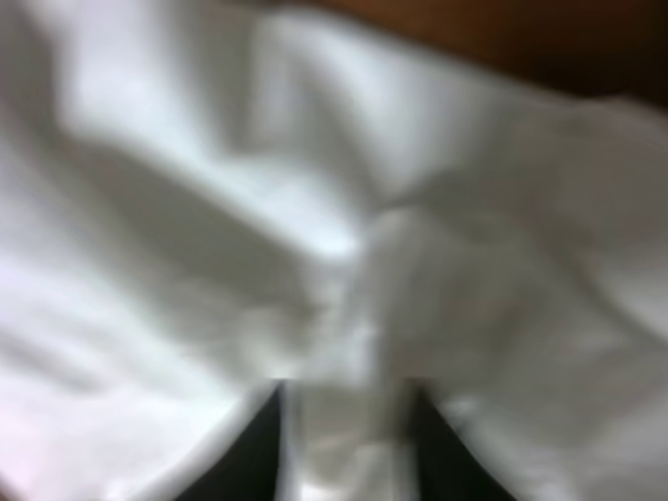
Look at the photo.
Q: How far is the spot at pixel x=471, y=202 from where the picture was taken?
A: 11.9 cm
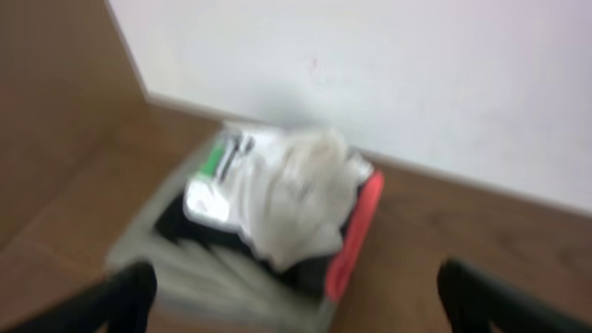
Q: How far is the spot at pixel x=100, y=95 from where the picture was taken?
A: 52.7 cm
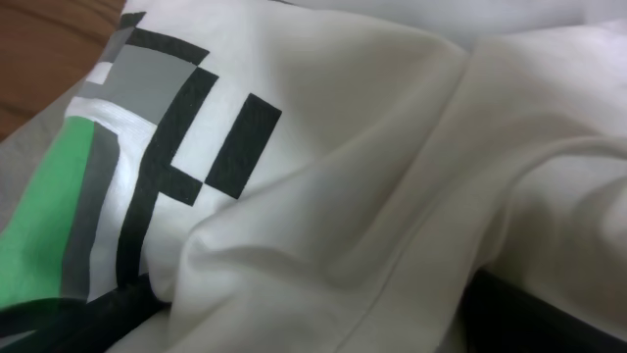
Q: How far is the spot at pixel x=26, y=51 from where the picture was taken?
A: 20.0 cm
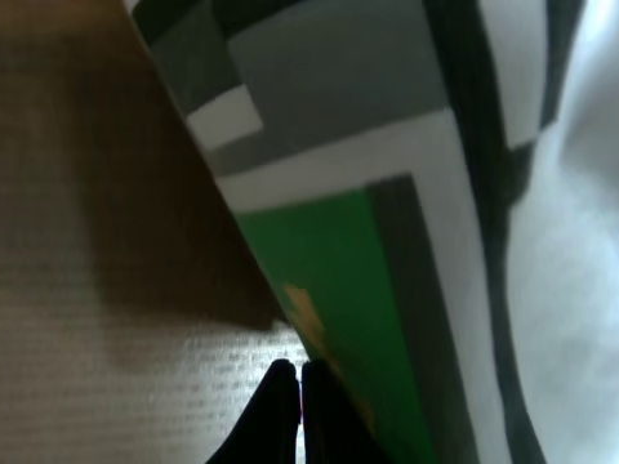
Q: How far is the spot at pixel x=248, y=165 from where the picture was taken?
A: 6.2 cm
